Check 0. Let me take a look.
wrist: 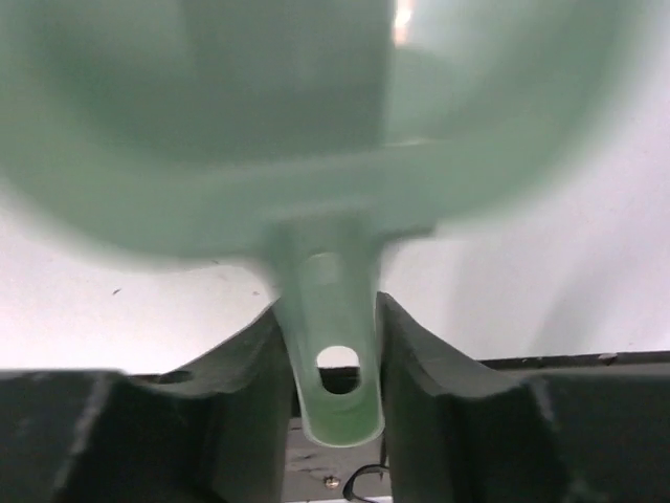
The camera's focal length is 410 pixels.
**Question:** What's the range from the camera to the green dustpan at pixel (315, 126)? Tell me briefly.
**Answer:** Looks like 4.4 inches.

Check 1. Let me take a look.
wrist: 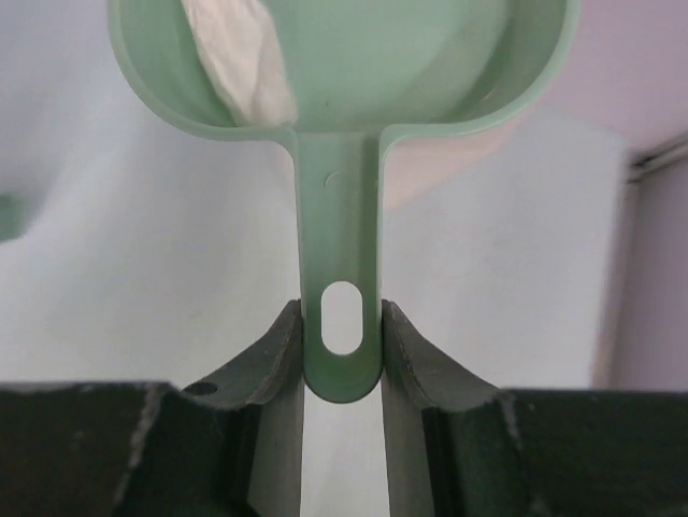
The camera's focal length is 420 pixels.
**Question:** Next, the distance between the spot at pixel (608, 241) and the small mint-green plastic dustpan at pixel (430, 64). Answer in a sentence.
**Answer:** I get 23.1 inches.

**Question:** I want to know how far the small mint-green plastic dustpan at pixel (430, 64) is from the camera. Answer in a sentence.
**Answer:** Its depth is about 5.7 inches.

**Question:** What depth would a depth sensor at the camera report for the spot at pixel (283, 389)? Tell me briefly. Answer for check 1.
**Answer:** 3.1 inches.

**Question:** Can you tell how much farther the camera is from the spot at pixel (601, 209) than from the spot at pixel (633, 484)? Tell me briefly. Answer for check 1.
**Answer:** 23.2 inches more distance.

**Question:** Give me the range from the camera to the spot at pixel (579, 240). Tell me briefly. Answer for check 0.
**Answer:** Depth: 5.8 inches.

